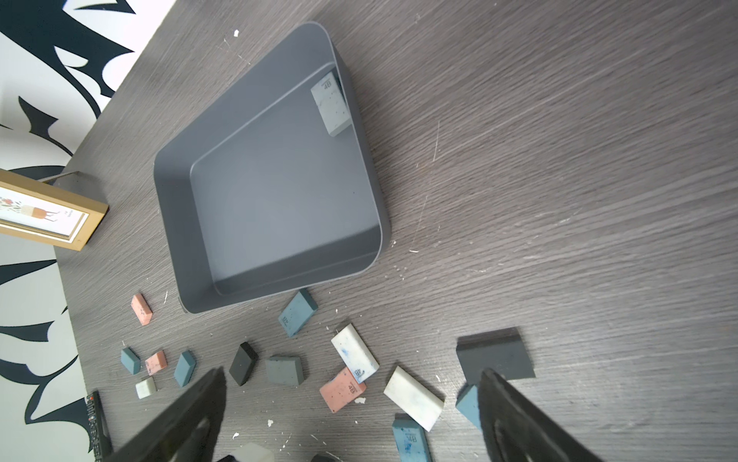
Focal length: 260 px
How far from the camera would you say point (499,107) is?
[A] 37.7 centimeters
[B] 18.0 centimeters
B

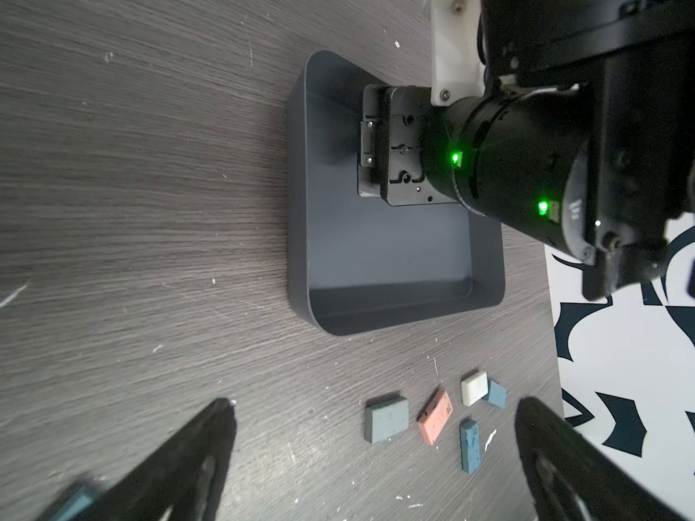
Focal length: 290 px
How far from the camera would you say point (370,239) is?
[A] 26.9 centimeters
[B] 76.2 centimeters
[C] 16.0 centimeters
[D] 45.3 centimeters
A

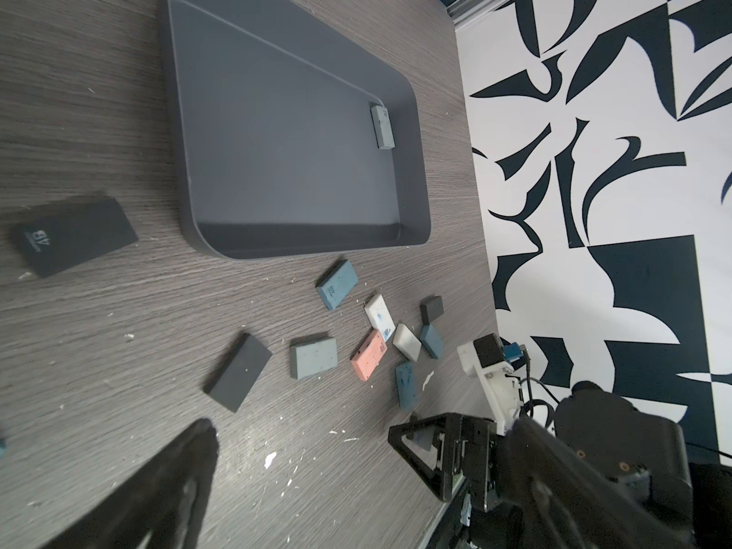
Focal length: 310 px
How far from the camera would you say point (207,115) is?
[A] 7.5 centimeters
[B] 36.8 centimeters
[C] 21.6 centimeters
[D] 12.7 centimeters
C

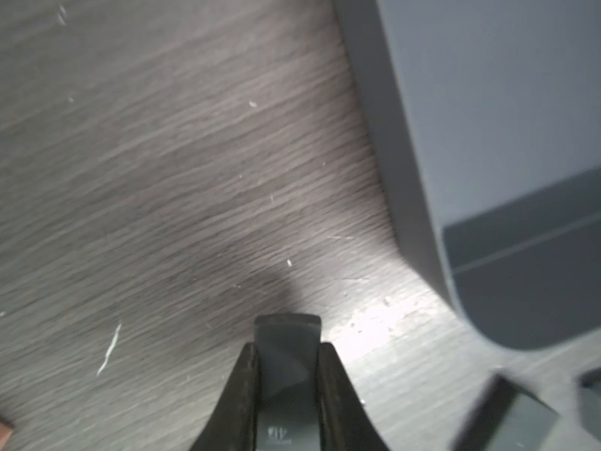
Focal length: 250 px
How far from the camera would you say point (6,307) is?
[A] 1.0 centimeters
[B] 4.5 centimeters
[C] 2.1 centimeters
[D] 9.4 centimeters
D

